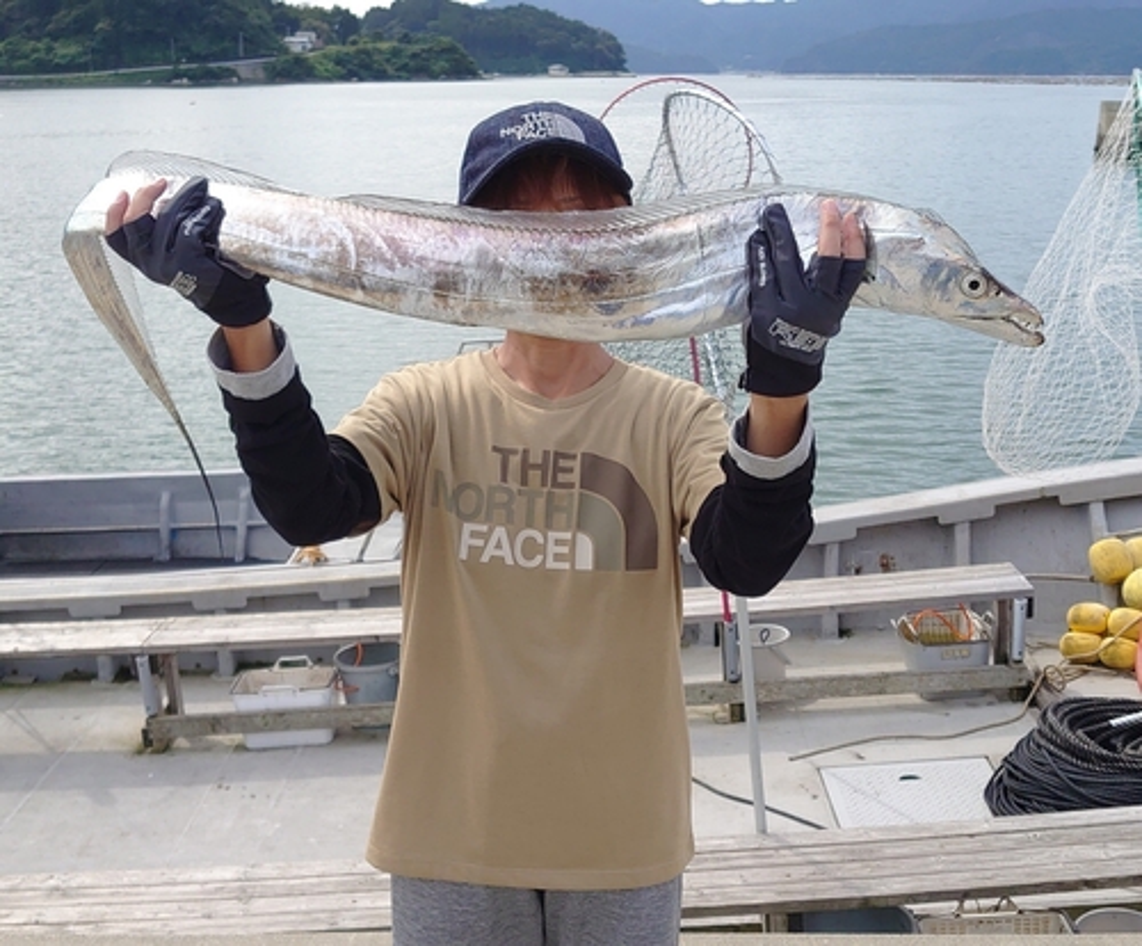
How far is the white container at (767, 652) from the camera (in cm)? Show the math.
Edge pixels: (769, 622), (769, 681)
Actual size ≈ 29.6 cm
Apparent size = 681 - 622 = 59 px
Focal length ≈ 1200 px
Distance from the camera = focal length × actual size / apparent size = 1200 × 29.6 / 59 = 602.0 cm
